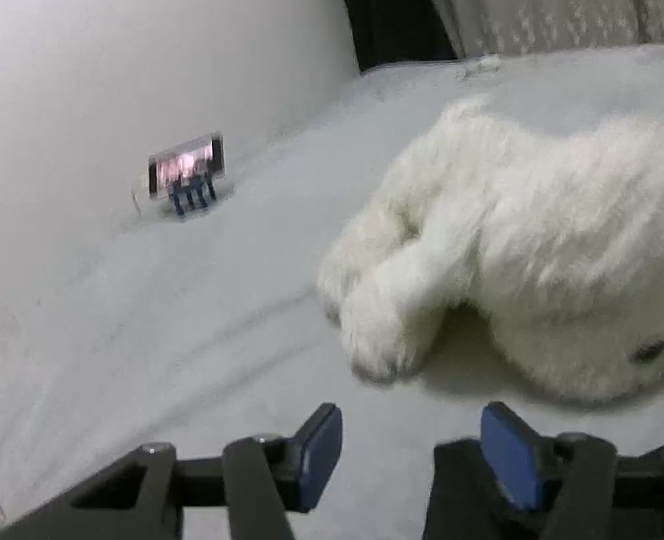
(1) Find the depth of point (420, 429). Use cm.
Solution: 23.2 cm.
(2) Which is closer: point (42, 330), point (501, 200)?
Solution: Point (501, 200).
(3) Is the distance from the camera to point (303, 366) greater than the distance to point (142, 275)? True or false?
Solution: False.
